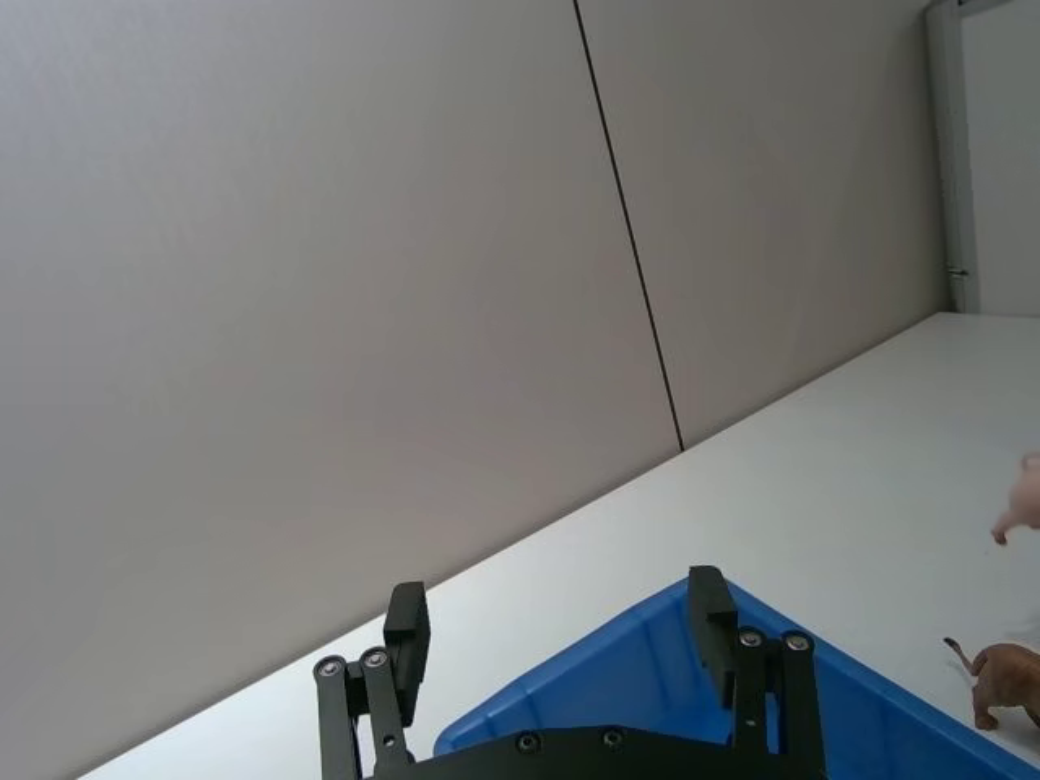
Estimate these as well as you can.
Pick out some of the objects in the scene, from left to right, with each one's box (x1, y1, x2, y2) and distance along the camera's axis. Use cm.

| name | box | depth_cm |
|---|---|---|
| blue plastic bin | [434, 580, 1040, 780] | 33.1 |
| brown toy animal | [944, 637, 1040, 730] | 28.2 |

